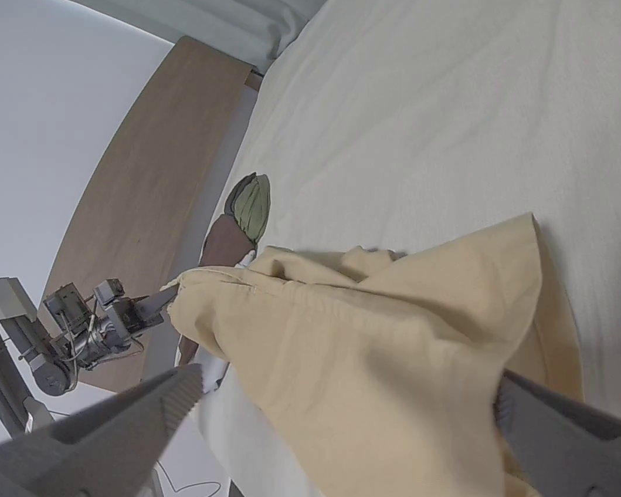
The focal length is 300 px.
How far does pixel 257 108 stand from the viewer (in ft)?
3.779

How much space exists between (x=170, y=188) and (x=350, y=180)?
36.90 inches

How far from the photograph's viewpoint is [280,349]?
0.231 m

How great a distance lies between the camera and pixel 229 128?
1260 mm

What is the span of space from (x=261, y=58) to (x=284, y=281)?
1370 millimetres

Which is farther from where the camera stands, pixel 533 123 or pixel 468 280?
pixel 533 123

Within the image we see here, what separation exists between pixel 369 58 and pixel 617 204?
43.3 centimetres

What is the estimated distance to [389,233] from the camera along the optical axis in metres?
0.275

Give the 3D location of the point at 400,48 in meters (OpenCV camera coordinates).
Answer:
(0.122, -0.274, 0.355)

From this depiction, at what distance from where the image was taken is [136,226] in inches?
39.85

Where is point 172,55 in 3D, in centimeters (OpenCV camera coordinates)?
(-65.1, -86.1, 117.0)

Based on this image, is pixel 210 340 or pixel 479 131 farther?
pixel 210 340

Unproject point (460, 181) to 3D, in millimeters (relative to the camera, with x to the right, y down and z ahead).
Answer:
(116, -51, 216)

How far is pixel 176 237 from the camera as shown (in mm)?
1073

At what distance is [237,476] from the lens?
0.392m

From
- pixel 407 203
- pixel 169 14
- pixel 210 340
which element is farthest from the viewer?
pixel 169 14

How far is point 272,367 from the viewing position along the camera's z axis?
0.237m

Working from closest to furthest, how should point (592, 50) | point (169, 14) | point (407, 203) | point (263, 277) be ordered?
1. point (592, 50)
2. point (407, 203)
3. point (263, 277)
4. point (169, 14)

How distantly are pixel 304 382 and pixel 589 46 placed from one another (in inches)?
11.76

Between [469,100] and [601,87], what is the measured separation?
0.114 meters

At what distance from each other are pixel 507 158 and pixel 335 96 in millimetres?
392

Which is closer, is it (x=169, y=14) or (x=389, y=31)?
(x=389, y=31)

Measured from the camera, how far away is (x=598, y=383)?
0.102m
